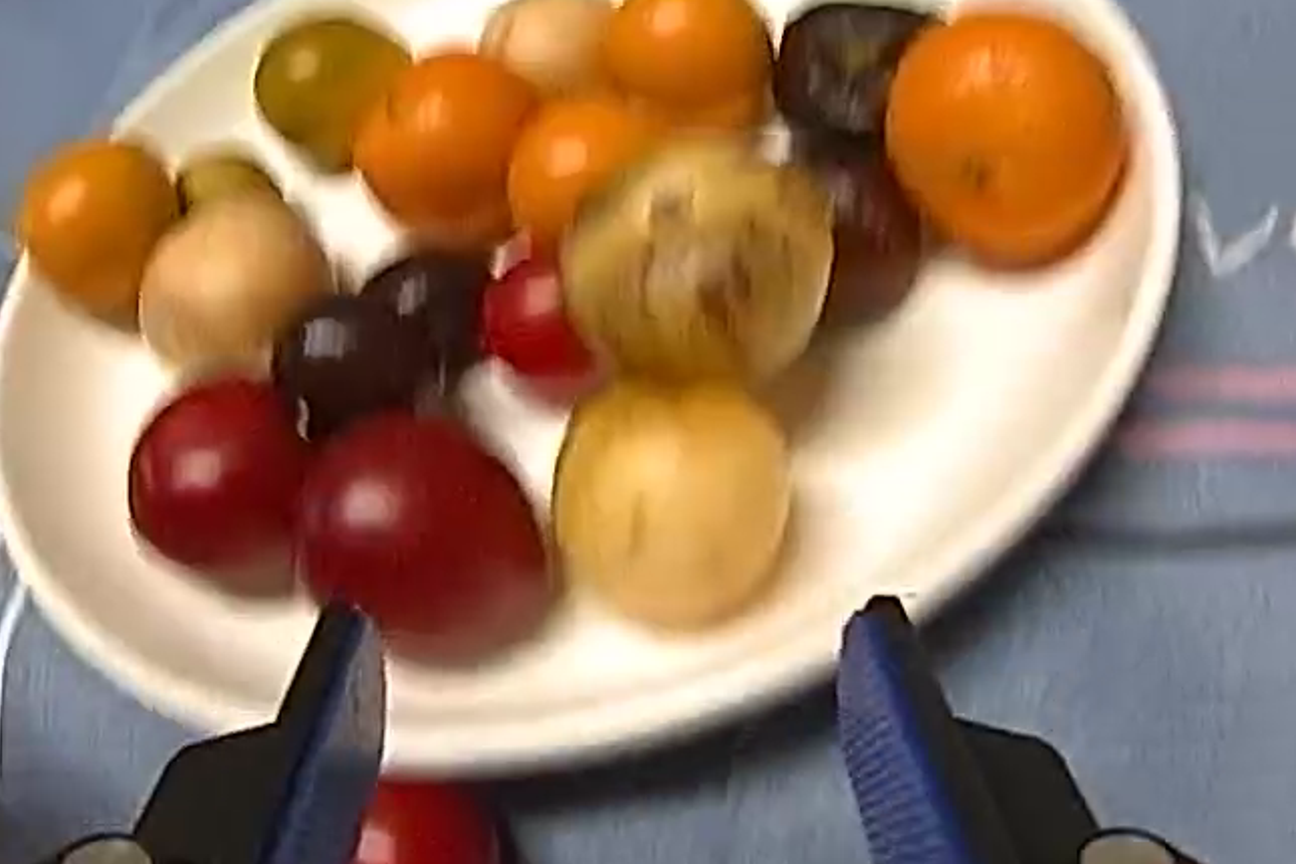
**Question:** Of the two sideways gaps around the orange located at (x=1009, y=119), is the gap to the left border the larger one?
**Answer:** yes

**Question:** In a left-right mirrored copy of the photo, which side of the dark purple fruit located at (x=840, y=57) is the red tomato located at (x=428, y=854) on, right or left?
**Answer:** right

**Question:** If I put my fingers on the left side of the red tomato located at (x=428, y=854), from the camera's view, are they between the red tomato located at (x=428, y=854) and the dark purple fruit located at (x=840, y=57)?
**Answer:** no

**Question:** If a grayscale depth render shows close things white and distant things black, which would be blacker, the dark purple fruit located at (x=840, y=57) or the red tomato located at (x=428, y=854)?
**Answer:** the dark purple fruit

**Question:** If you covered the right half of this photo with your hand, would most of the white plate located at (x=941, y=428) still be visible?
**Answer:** no

